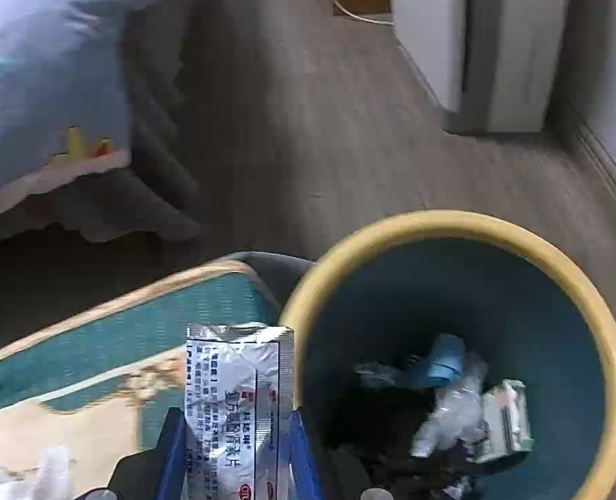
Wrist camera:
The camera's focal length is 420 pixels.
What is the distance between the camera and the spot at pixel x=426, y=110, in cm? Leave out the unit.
83.9
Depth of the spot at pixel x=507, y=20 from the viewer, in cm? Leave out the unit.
58.1
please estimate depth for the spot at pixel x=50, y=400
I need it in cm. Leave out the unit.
29.1
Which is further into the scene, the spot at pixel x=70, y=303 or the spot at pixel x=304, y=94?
spot at pixel x=304, y=94
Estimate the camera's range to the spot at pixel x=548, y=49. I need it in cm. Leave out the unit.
61.9
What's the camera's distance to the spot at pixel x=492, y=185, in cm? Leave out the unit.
69.8
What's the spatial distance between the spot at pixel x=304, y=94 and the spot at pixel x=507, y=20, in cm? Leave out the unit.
48.6
